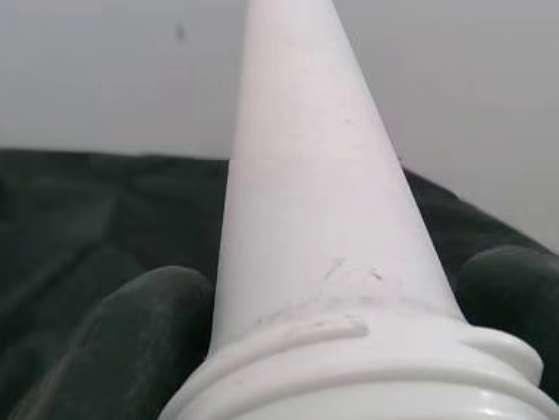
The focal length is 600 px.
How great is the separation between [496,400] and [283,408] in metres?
0.021

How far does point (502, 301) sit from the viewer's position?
0.260 feet

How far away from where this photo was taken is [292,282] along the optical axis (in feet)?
0.234

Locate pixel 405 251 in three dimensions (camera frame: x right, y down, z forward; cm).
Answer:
(1.7, 0.6, 7.8)

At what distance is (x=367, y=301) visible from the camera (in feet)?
0.218

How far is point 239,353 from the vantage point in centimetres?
6.1

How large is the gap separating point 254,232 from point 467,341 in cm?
3.4

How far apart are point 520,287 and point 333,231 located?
26 millimetres

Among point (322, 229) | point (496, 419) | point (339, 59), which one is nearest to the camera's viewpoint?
point (496, 419)

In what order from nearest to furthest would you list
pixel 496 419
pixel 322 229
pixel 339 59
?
pixel 496 419, pixel 322 229, pixel 339 59

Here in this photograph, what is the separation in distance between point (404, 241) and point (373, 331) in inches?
0.87

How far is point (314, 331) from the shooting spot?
6.0 centimetres

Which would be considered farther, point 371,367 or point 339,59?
point 339,59

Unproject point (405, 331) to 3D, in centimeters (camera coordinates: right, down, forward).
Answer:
(1.3, 1.2, 6.0)

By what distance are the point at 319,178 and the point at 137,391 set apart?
0.041 m

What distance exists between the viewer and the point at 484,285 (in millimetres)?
82

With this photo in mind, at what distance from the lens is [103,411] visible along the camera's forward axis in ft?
0.197

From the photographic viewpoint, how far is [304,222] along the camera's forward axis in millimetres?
81

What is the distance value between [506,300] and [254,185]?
0.133ft

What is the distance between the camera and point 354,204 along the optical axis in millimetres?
83

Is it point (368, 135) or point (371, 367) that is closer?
point (371, 367)

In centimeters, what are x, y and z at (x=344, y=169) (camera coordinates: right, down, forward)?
(1.0, -0.6, 9.1)

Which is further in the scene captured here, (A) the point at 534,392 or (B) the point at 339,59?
(B) the point at 339,59
